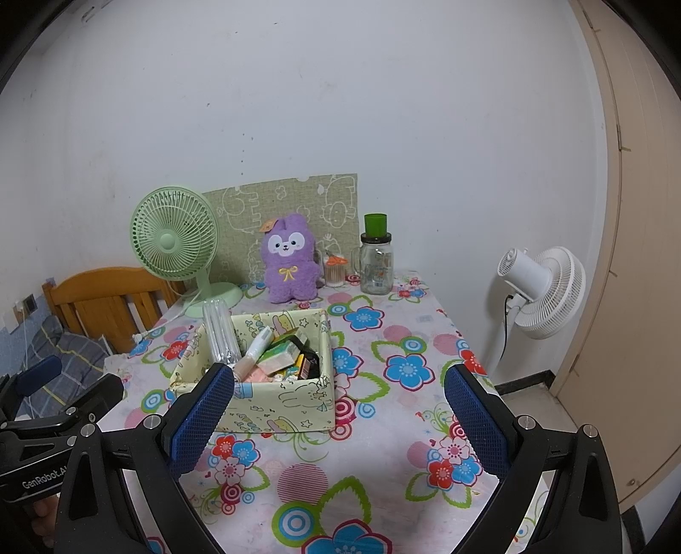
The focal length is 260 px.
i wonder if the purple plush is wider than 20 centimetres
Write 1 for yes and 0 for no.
0

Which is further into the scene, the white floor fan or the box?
the white floor fan

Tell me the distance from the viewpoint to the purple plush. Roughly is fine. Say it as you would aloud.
sixty-one centimetres

